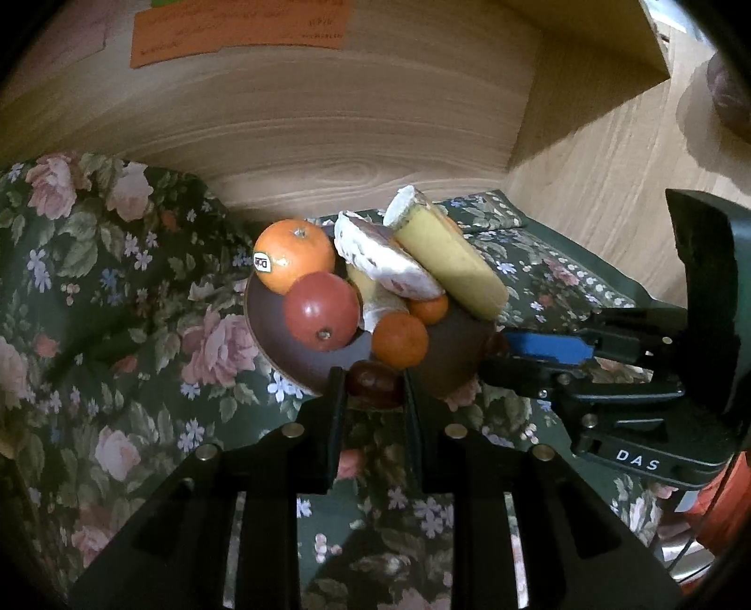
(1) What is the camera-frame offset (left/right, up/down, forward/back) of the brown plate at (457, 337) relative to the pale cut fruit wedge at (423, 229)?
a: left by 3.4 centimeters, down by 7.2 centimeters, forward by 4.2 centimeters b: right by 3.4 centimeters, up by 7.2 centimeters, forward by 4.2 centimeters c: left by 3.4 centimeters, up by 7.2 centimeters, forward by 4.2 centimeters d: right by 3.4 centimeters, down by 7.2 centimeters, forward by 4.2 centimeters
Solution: d
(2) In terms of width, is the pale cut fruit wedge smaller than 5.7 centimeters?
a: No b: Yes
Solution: b
